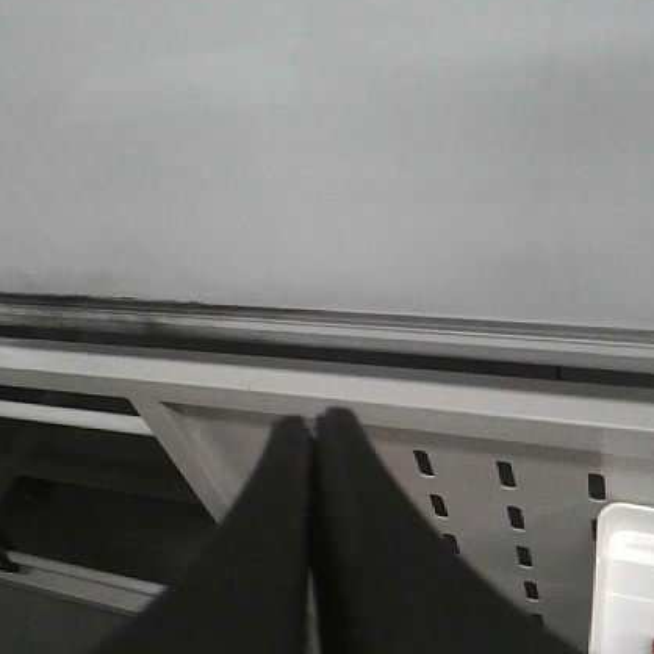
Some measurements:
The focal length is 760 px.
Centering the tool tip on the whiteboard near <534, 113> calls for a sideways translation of 2.4 in to the right.
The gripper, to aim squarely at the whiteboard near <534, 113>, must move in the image up.
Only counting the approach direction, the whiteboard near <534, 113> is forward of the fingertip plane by 4.4 in.
